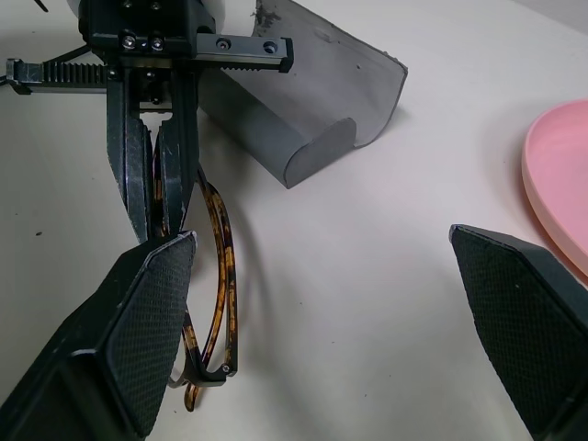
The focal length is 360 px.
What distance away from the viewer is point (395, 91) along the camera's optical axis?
23.3 cm

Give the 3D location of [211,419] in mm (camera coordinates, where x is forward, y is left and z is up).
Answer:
(142, 30, -79)

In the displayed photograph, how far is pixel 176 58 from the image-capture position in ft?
0.466

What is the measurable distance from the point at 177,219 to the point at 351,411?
105 mm

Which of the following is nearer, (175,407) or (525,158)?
(175,407)

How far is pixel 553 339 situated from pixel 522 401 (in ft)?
0.057

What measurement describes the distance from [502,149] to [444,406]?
0.194 m

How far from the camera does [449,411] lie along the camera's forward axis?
142 millimetres

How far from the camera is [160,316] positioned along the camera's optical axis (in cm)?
7.6

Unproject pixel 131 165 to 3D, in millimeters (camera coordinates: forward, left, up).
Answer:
(142, 62, 21)

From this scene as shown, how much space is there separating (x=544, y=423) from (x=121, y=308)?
3.08 inches

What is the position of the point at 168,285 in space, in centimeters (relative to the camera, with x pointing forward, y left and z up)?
(8.2, 2.7, -1.5)

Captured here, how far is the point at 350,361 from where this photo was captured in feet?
0.524

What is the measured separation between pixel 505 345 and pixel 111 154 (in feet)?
0.472

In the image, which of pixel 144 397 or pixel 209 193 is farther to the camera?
pixel 209 193

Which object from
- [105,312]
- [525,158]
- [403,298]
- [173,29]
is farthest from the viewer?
[525,158]

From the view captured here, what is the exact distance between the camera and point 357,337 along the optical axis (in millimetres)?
167

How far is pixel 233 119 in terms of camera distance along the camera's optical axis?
0.222 meters

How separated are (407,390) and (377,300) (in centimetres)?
4.2

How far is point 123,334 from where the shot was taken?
0.200ft

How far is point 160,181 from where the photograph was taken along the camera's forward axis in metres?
0.148

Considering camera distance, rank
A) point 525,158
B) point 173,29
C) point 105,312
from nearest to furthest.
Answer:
point 105,312 < point 173,29 < point 525,158

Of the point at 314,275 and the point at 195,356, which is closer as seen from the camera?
the point at 195,356
